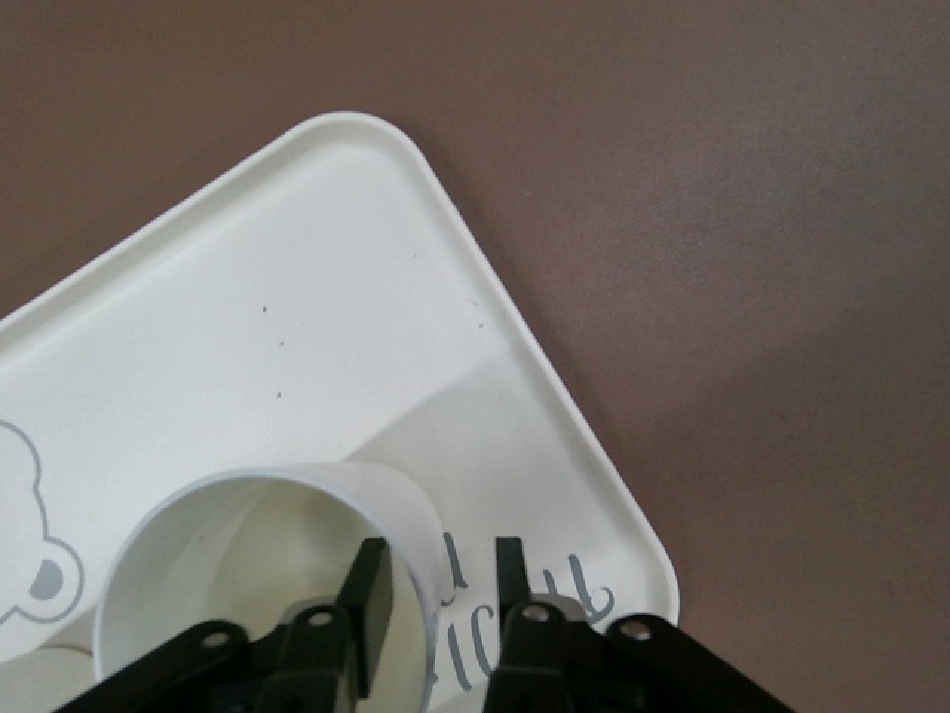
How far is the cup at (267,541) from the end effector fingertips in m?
0.069 m.
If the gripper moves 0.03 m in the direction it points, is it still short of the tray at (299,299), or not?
Yes.
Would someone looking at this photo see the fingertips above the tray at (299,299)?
No.
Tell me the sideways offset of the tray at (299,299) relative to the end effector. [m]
Left 0.054 m.
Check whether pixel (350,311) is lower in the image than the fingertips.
No.
